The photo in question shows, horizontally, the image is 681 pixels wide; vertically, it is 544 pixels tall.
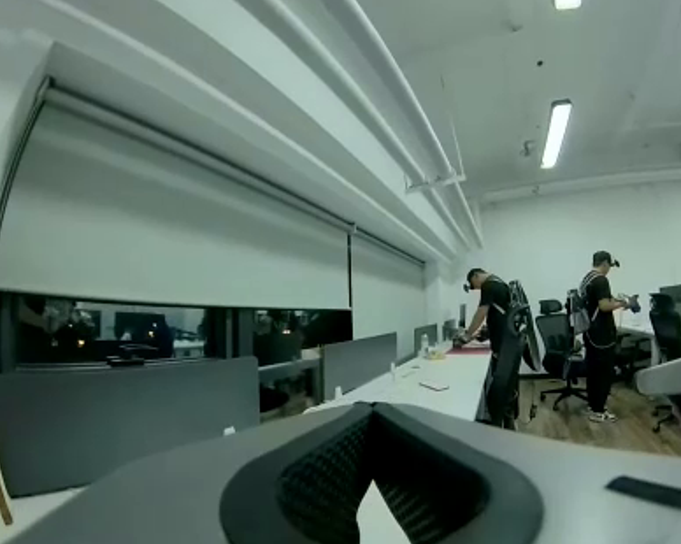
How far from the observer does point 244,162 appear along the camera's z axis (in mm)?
1110

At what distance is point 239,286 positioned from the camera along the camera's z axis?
1.116m

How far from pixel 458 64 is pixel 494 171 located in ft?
7.131

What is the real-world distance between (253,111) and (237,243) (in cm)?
56.9

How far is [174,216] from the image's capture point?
90.4cm

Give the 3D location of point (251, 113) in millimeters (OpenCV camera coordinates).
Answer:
(-388, -674, 1024)

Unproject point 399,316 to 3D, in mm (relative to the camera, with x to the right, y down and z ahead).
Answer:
(569, 439, 2509)

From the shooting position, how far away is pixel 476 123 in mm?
2673

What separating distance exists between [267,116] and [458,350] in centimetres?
238.8

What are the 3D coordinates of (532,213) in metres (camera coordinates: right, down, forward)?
(2.906, -0.925, 3.383)

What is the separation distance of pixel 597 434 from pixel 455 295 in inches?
102.59

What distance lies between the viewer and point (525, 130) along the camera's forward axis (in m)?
2.656

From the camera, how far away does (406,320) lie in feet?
8.739

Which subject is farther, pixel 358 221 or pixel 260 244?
pixel 358 221

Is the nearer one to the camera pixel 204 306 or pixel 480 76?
pixel 204 306

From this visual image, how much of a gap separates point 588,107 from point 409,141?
7.358ft

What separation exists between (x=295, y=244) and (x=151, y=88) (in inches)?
37.92

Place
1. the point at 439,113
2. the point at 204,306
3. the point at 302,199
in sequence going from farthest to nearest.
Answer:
the point at 439,113, the point at 302,199, the point at 204,306

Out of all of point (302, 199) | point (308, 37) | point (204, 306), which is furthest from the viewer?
point (302, 199)

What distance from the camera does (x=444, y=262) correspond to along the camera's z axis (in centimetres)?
359.7

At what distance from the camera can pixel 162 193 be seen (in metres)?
0.869

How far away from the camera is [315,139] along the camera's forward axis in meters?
1.257
